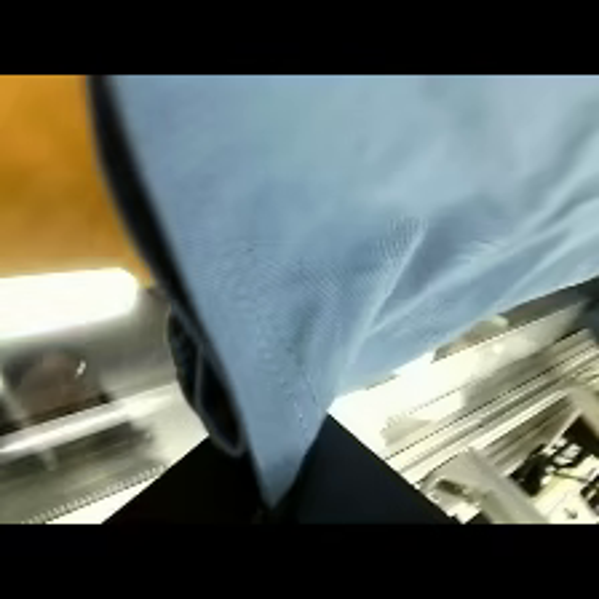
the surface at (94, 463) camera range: 20.4 cm.
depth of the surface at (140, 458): 21.8 cm.
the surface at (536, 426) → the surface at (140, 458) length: 53.0 cm.
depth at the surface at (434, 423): 40.2 cm.
